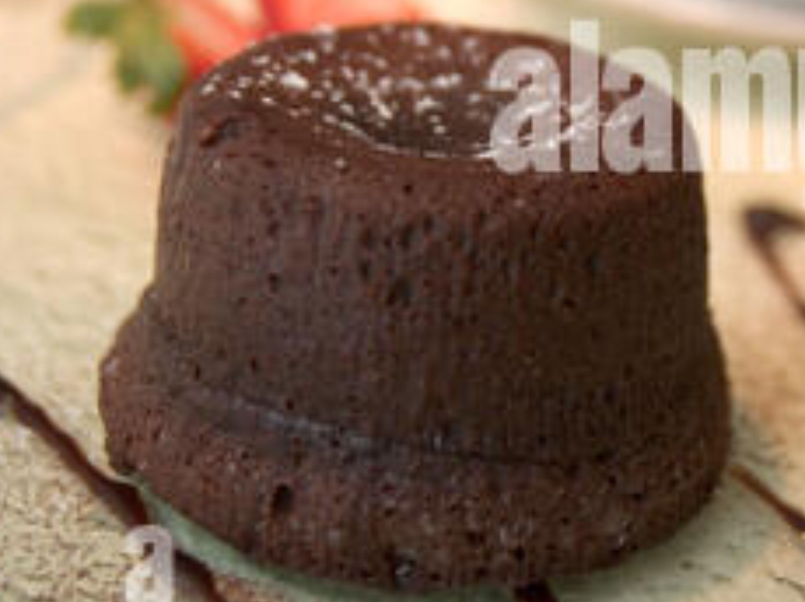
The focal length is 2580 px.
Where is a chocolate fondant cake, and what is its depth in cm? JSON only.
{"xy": [418, 327], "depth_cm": 35.3}
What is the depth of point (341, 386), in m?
0.355
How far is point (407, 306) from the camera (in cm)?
35.3
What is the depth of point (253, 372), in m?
0.359
